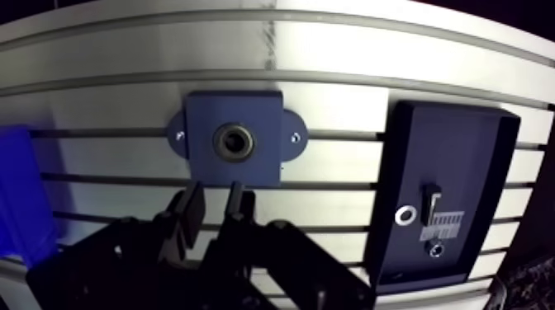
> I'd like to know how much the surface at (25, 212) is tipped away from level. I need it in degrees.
87°
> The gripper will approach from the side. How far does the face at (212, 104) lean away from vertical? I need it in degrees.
87°
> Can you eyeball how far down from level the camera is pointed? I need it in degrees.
68°
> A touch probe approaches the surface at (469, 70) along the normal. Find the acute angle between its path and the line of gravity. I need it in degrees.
0°
